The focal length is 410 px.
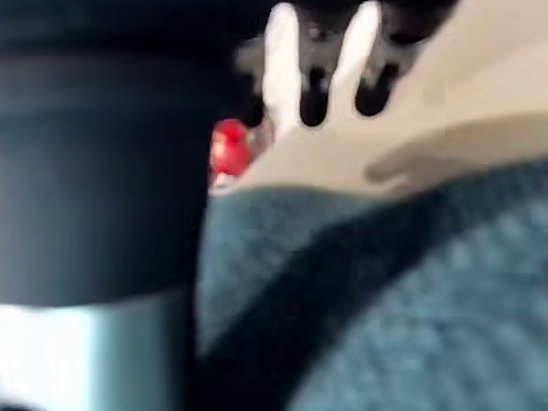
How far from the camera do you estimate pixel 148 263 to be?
6.7cm

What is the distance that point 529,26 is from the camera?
0.538ft

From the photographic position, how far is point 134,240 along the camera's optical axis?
0.212 feet

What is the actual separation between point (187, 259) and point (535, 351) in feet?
0.182

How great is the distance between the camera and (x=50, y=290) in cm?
6.5

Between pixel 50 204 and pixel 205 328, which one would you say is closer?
pixel 50 204

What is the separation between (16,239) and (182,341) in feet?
0.108

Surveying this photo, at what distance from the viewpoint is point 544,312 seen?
0.208 ft

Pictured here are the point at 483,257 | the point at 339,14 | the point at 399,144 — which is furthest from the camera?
the point at 399,144

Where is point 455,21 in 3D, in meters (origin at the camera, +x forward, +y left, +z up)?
(0.183, -0.078, 0.080)

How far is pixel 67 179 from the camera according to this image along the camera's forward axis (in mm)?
61

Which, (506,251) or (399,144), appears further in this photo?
(399,144)

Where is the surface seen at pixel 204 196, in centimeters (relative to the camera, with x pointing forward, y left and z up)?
(7.0, 1.2, 0.2)

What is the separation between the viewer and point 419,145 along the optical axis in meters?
0.181

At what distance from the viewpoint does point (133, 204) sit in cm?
6.3

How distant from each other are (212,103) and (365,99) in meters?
0.131

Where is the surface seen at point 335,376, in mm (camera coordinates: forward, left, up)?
(76, -11, -32)

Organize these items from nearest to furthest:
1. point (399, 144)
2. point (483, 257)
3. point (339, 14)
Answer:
1. point (483, 257)
2. point (339, 14)
3. point (399, 144)

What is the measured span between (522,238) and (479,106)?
0.352 ft

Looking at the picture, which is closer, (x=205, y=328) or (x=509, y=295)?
(x=509, y=295)

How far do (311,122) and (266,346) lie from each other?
0.151 meters

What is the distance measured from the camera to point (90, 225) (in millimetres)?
62
